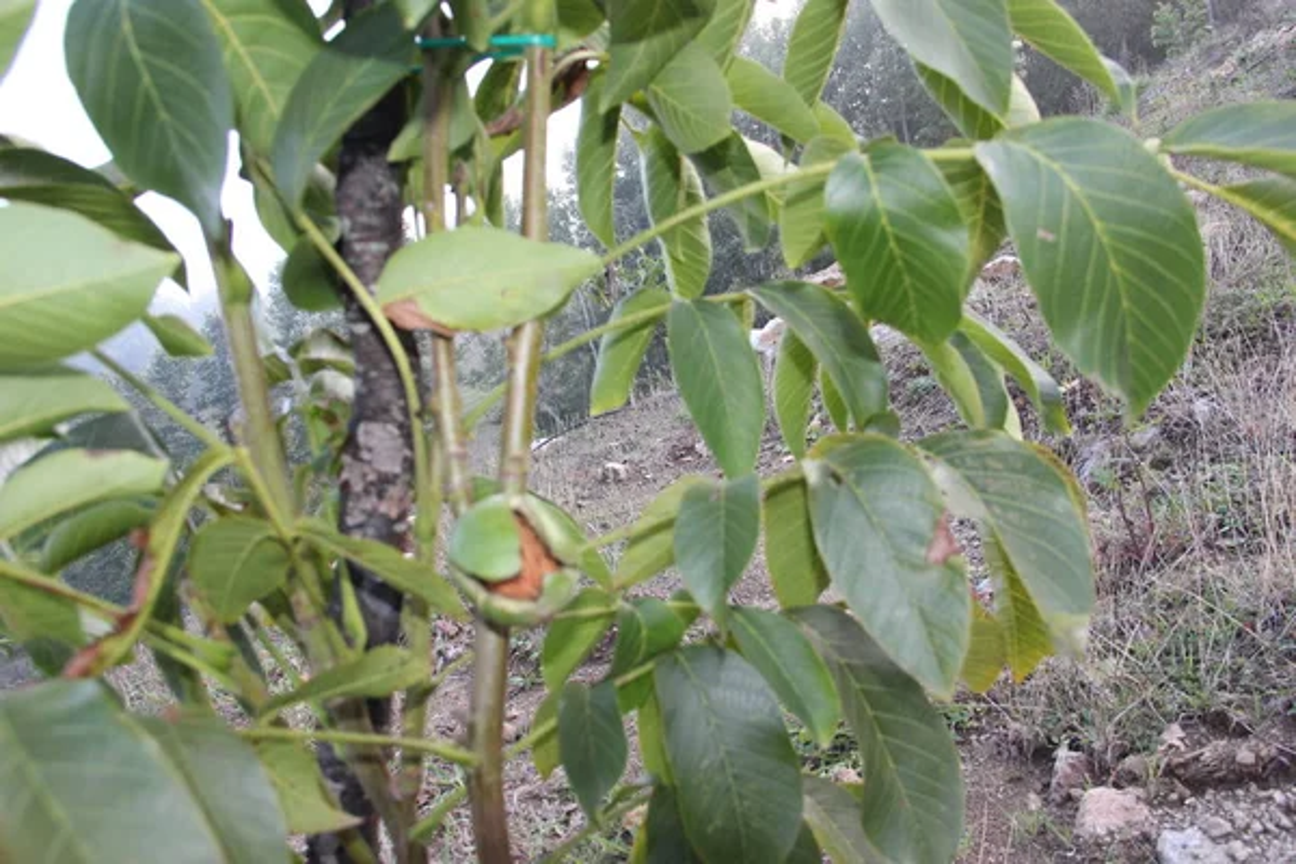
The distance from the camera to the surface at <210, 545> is 610 mm.
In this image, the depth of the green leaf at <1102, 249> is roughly 606 mm.
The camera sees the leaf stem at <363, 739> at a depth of 592 mm.
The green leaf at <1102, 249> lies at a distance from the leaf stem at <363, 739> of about 392 mm.
